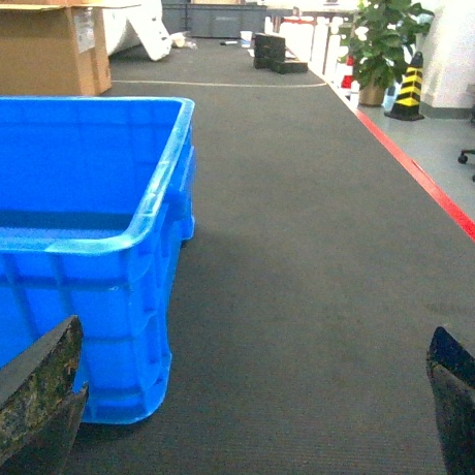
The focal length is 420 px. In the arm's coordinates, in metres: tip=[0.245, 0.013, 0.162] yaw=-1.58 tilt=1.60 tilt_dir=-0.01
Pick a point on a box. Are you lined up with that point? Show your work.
Box: at (7, 290)
Spot straight below the gripper: below the image
Offset right in the image ≈ -0.129 m
Offset up in the image ≈ 0.123 m
Image right, in the arm's axes = (cos(yaw), sin(yaw)) = (cos(-1.58), sin(-1.58)) = (-0.009, -1.000)
Image up, in the arm's axes = (-sin(yaw), cos(yaw)) = (1.000, -0.009)
Move = offset right * image right + offset up * image up = -0.129 * (-0.009, -1.000) + 0.123 * (1.000, -0.009) = (0.124, 0.128) m
Target = tip + move = (0.245, 0.013) + (0.124, 0.128) = (0.369, 0.141) m
Distance to move = sqrt(0.124^2 + 0.128^2) = 0.178 m
Lined up (within 0.02 m)? 0.178 >= 0.02, so no
